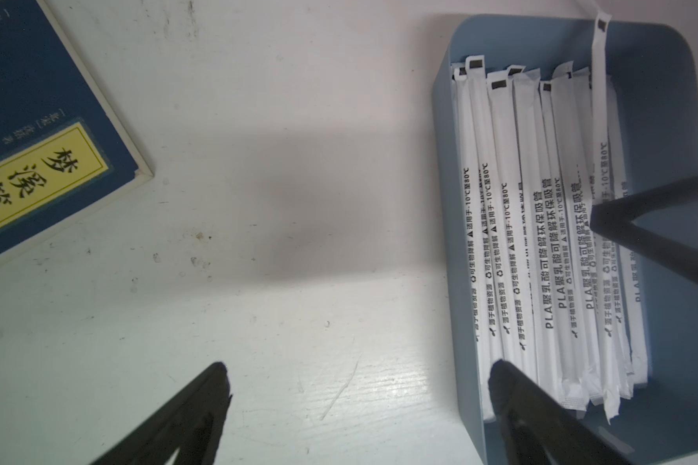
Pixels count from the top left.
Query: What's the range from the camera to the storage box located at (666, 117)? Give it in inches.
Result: 7.9 inches
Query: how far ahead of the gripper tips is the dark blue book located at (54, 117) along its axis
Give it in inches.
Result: 3.9 inches
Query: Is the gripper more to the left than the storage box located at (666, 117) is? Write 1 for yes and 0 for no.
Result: 1
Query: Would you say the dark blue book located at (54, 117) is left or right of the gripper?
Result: left
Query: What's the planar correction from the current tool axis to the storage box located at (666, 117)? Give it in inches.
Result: right: 9.0 inches, up: 2.6 inches
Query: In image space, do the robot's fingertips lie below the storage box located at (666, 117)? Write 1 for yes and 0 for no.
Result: 1
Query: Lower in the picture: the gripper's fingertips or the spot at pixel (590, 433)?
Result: the spot at pixel (590, 433)
